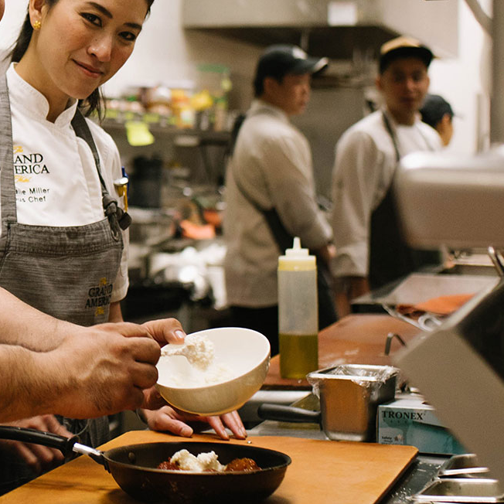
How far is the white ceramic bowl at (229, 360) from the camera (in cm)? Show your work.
Opposite edges: (156, 367), (268, 367)
True size ≈ 18.0 cm
Size in the image = 268 - 156 = 112 px
Focal length ≈ 1060 px
Distance = focal length * true size / size in the image = 1060 * 18.0 / 112 = 170.4 cm
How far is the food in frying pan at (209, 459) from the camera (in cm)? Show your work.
Opposite edges: (163, 462), (260, 469)
True size ≈ 13.5 cm
Size in the image = sqrt((260 - 163)^2 + (469 - 462)^2) = 97 px
Distance = focal length * true size / size in the image = 1060 * 13.5 / 97 = 147.5 cm
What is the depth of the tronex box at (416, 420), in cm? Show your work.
Opposite edges: (378, 442), (465, 449)
True size ≈ 14.5 cm
Size in the image = sqrt((465 - 378)^2 + (449 - 442)^2) = 87 px
Distance = focal length * true size / size in the image = 1060 * 14.5 / 87 = 176.7 cm
